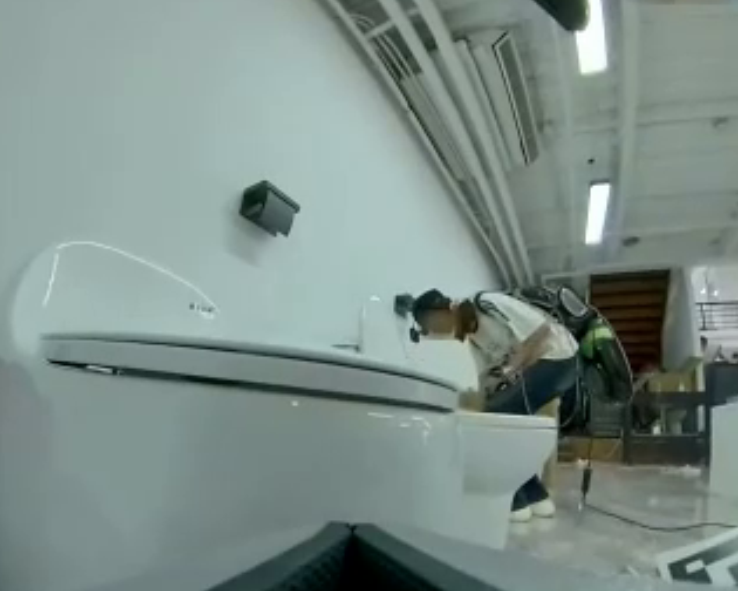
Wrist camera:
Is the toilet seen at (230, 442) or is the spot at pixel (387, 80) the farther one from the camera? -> It's the spot at pixel (387, 80).
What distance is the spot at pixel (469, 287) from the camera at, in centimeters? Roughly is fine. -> I'd estimate 358 centimeters.
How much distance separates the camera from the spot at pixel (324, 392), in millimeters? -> About 176 millimeters from the camera.
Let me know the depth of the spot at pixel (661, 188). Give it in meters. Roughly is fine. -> Close to 3.28 meters.
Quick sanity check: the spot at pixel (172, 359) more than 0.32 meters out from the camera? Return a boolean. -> false
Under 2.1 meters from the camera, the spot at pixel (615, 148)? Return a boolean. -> false
